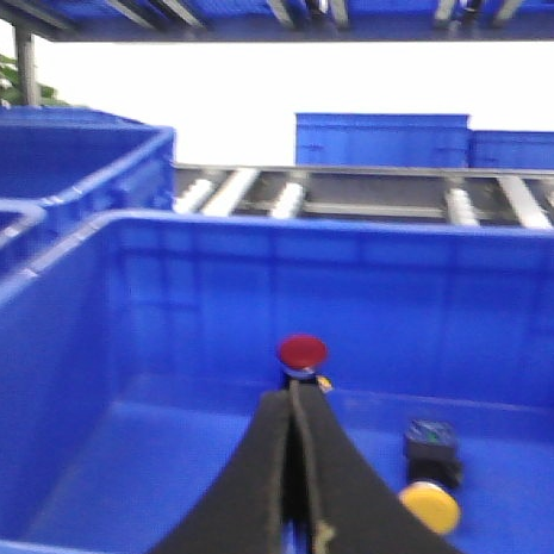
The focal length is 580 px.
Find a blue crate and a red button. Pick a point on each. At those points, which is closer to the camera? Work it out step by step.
Blue crate: pixel (329, 137), depth ≈ 119.1 cm
Red button: pixel (300, 352), depth ≈ 42.5 cm
Comparison: 42.5 < 119.1
Closer: red button
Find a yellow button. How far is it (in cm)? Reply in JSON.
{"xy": [424, 499], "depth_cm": 35.8}
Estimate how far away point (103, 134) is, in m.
0.768
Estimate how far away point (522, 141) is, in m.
1.298
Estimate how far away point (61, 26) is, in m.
1.360
